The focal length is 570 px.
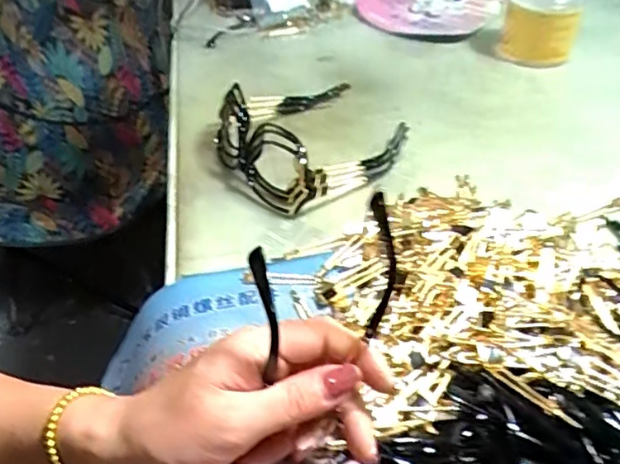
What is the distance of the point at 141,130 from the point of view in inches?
52.36

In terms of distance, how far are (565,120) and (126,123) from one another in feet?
3.618

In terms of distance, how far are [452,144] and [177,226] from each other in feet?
0.868

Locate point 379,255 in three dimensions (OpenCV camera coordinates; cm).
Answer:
(5.0, 1.7, 41.0)

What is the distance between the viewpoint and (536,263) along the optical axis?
396 millimetres

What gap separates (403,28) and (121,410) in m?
0.634

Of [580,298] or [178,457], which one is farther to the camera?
[580,298]

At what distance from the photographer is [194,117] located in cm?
57.9

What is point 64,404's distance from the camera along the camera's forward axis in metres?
0.305

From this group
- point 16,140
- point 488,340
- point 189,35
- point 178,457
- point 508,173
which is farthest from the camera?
point 16,140

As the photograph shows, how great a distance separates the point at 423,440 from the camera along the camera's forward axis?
0.318 metres

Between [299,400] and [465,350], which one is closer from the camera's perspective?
[299,400]

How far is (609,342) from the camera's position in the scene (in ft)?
1.119

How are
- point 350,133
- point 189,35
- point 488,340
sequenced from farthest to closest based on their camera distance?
point 189,35 → point 350,133 → point 488,340

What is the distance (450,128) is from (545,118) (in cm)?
10.8

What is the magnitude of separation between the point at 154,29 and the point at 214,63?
71.3cm

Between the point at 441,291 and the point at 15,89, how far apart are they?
1302 mm

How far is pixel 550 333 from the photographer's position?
0.346 metres

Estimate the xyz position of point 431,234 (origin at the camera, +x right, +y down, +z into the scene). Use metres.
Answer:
(0.087, 0.001, 0.406)

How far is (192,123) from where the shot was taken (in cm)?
57.9

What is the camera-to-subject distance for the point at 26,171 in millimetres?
1295

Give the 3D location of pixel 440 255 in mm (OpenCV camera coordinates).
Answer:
(89, 16, 390)

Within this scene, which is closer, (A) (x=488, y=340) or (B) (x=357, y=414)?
(B) (x=357, y=414)
